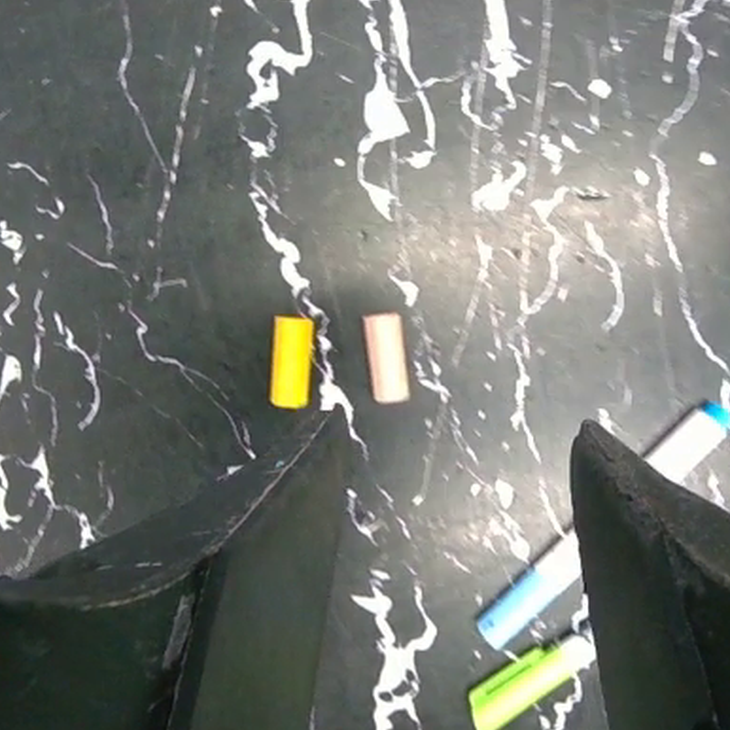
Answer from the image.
If the hand keeps moving straight where it points, how far until the fingertips are level with the pale pink cap at (384, 356)?
=> 7.9 cm
If the hand keeps moving straight where it points, how far until the fingertips are level with the yellow cap at (292, 360)?
=> 7.5 cm
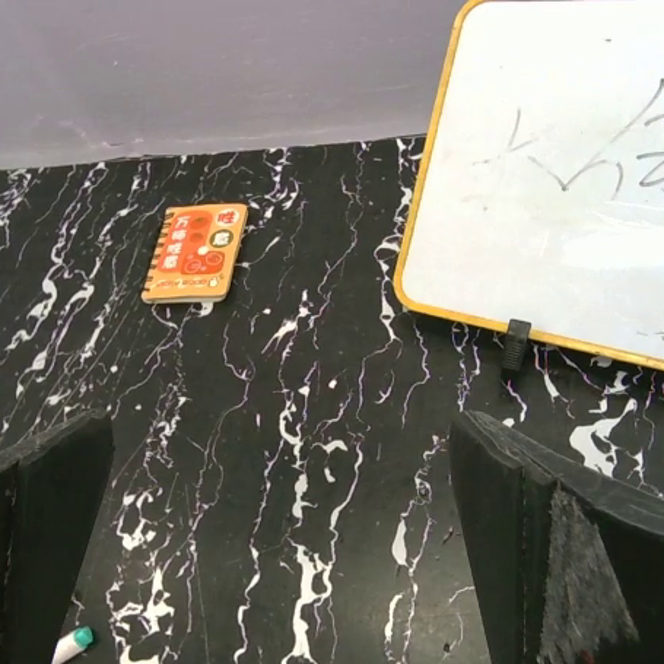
If the hand keeps moving straight where it points, how far until the fingertips are level with the yellow-framed whiteboard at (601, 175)?
=> 21.4 cm
If the hand keeps moving straight where it points, how far until the fingertips are level with the orange notebook?
=> 30.9 cm
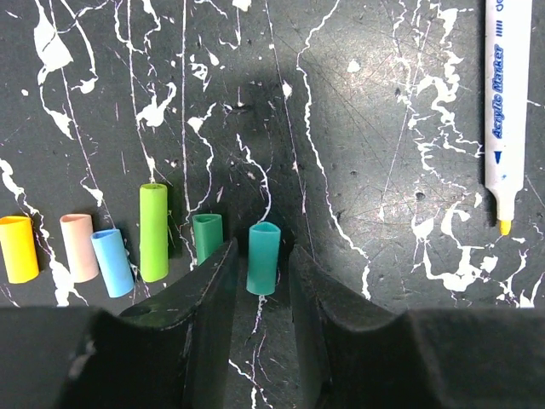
If the hand keeps moving straight where it points, how far until the fingertips are level with the uncapped yellow-tipped pen?
=> 2.2 cm
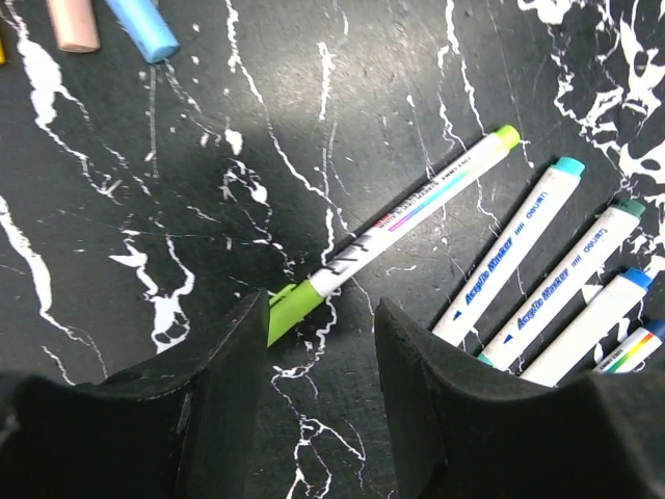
If the hand keeps moving straight where it points, how far until the fingertips are level with the white marker pen at (416, 207)?
=> 3.6 cm
